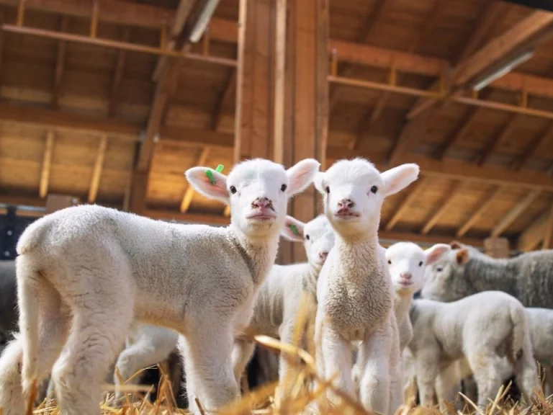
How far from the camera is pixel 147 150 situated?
11.0 meters

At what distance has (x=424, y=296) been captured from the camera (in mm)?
5830

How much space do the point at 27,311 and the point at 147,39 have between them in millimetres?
8634

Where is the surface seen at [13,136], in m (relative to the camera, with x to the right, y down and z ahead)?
(-4.52, -1.22, 11.12)

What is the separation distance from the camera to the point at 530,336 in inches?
182

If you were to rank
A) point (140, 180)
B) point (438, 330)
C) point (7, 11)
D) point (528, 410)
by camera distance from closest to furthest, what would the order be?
1. point (528, 410)
2. point (438, 330)
3. point (7, 11)
4. point (140, 180)

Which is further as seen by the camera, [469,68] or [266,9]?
[469,68]

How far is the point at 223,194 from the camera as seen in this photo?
8.30ft

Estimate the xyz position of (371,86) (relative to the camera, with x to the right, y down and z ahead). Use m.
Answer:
(1.43, -1.82, 9.69)

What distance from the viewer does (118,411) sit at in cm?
211

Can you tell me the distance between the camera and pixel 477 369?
3.90 meters

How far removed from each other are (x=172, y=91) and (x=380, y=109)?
3.75 m

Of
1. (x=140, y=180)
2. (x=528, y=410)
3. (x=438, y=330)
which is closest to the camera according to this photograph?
(x=528, y=410)

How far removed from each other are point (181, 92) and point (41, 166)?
2952 millimetres

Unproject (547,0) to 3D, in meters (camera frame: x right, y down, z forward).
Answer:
(1.03, -0.79, 2.43)

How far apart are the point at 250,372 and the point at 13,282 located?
223 cm

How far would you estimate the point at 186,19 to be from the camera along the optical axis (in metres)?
8.12

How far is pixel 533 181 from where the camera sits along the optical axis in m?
13.2

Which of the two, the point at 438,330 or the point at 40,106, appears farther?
the point at 40,106

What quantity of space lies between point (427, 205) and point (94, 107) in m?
7.29

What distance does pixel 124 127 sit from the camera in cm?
1088

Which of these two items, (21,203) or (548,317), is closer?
(548,317)

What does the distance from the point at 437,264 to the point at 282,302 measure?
2.30 metres
